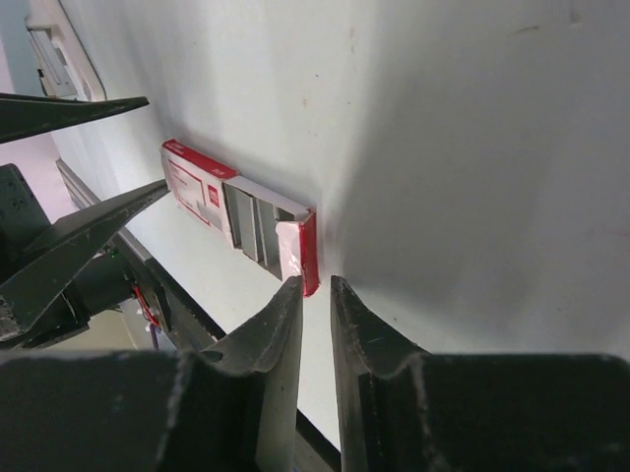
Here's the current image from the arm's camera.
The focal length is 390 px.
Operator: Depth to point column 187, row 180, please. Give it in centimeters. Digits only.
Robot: 19.9
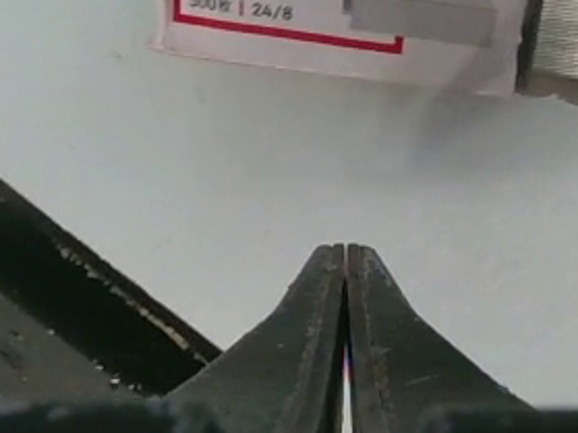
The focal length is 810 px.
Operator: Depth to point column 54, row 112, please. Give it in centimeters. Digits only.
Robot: 17.4
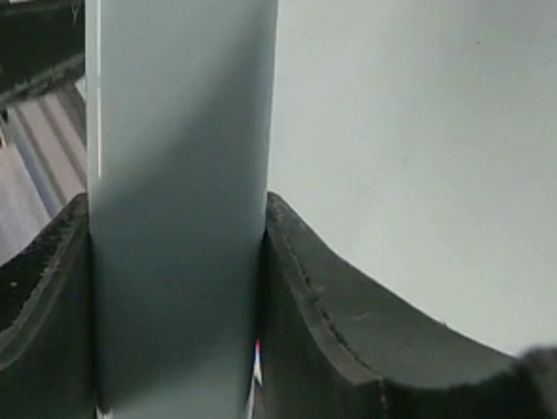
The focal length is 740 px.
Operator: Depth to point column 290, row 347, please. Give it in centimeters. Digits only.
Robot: 10.2
